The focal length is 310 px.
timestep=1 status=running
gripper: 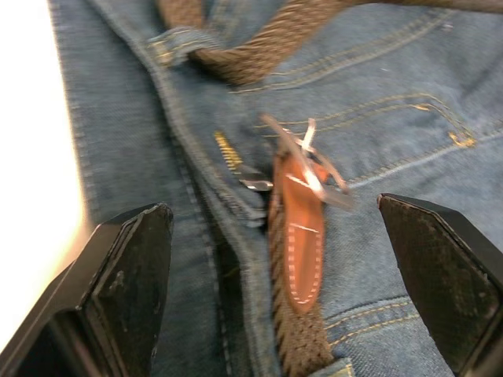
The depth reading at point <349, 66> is nineteen centimetres.
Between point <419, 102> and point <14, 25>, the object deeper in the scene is point <419, 102>.
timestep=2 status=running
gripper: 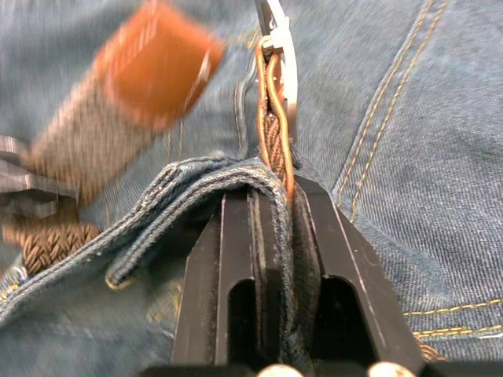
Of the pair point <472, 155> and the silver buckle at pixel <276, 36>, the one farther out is point <472, 155>.
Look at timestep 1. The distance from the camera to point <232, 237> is eleven centimetres.
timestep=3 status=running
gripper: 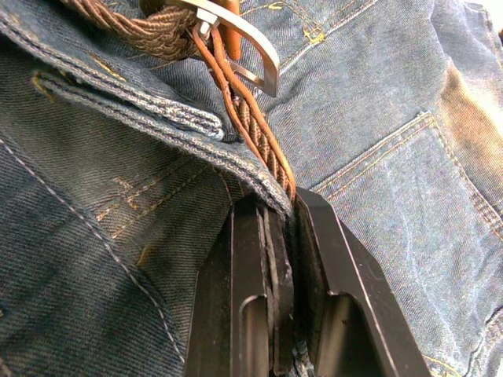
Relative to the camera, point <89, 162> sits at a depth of ten centimetres.
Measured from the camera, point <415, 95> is twenty centimetres away.
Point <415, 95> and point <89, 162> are twenty centimetres apart.
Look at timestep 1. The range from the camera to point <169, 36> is fourteen centimetres.
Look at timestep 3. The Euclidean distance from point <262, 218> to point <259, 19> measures fourteen centimetres.
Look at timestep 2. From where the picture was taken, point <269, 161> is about eight centimetres away.
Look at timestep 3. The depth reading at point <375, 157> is seventeen centimetres.
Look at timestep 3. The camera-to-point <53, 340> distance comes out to eight centimetres.
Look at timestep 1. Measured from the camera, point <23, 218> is twelve centimetres away.
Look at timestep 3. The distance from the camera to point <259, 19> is seventeen centimetres.
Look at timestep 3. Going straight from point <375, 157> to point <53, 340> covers sixteen centimetres.
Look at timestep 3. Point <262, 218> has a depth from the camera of seven centimetres.
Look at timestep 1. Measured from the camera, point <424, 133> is eighteen centimetres away.
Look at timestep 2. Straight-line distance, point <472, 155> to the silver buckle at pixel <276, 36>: eight centimetres.
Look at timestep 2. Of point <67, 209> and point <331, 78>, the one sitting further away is point <331, 78>.
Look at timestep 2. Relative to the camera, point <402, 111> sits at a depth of thirteen centimetres.
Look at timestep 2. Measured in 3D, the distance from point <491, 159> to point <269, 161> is nine centimetres.
